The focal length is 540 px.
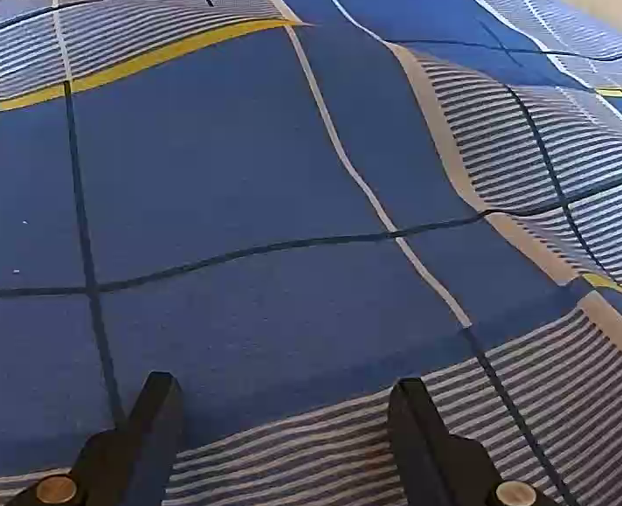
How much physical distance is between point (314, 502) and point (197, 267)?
7.3cm

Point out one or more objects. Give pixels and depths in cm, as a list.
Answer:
- blue checked tablecloth (251,177): 17.9 cm

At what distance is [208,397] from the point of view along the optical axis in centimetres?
12.1

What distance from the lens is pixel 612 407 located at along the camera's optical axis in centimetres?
12.4

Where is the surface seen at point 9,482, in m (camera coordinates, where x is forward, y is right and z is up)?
(0.095, -0.064, -0.050)

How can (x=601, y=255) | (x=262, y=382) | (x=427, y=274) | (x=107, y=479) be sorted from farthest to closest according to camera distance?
(x=601, y=255)
(x=427, y=274)
(x=262, y=382)
(x=107, y=479)

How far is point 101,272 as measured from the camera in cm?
14.1

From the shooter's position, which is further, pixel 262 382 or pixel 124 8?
pixel 124 8

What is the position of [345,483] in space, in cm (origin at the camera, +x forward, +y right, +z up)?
(11.1, 0.8, -5.1)

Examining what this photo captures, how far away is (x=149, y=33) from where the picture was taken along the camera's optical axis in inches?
8.10

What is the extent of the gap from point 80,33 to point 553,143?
0.668ft

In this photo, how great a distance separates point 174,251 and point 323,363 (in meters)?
0.054

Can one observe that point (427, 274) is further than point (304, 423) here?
Yes

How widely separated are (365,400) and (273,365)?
24 mm

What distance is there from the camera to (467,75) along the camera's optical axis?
20.5 cm

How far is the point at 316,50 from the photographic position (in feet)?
0.671

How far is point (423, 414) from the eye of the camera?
3.87 inches

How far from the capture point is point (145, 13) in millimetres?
210
